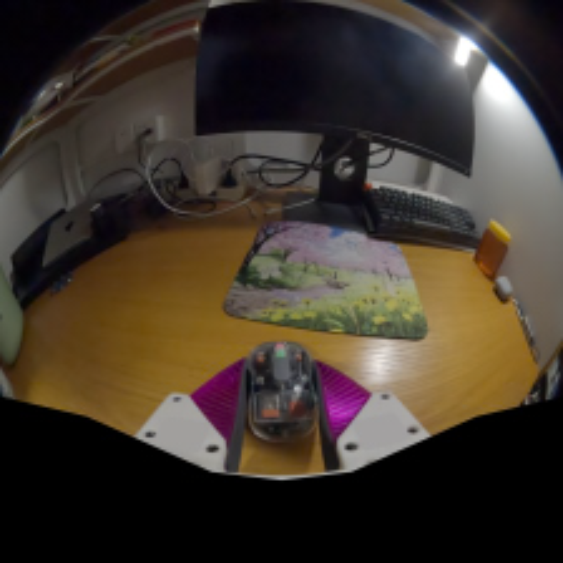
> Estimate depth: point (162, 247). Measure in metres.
0.354 m.
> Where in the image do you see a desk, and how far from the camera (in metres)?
(126, 315), 0.240 m
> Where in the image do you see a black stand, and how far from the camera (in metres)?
(345, 177), 0.434 m
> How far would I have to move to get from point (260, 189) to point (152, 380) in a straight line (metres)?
0.491 m.
